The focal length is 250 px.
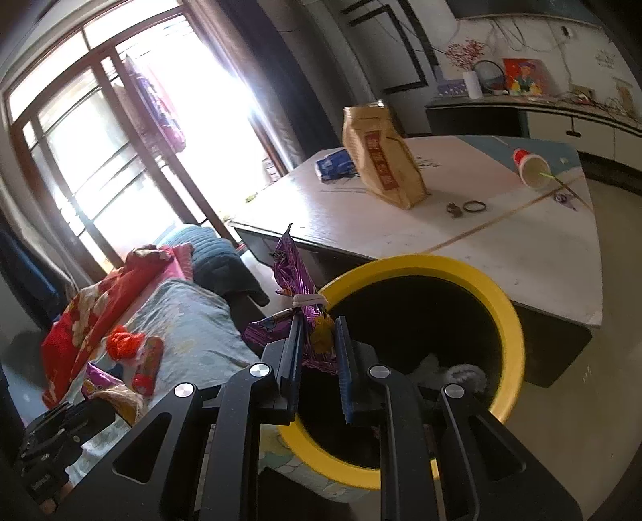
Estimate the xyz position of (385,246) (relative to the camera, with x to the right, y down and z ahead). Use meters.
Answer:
(0.132, -0.034, 0.477)

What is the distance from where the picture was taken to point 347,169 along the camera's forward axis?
86.5 cm

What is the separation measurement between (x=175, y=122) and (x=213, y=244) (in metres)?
1.65

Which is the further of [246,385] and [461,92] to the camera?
[461,92]

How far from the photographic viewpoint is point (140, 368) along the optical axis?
0.25 m

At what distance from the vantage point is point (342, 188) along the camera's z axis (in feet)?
2.56

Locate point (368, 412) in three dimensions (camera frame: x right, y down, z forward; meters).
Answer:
(0.015, 0.045, 0.064)

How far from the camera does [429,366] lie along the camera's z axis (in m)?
0.36

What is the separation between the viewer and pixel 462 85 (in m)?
1.18

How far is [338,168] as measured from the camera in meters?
0.87

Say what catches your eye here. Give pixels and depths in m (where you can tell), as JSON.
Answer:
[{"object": "blue packet", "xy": [335, 164], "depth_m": 0.872}, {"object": "purple wrapper", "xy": [295, 277], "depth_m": 0.130}, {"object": "paper cup", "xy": [530, 166]}, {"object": "low table", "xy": [462, 241], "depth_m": 0.390}, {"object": "brown paper bag", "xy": [381, 154], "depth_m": 0.472}, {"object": "bin", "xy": [510, 321], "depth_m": 0.176}]

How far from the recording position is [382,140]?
449 millimetres

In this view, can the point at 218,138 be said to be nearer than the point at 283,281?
No

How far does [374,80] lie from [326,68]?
411 millimetres

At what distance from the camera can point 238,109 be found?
1.67 meters

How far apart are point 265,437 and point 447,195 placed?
573mm

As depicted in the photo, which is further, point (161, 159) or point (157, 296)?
point (161, 159)

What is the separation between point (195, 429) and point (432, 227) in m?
0.49
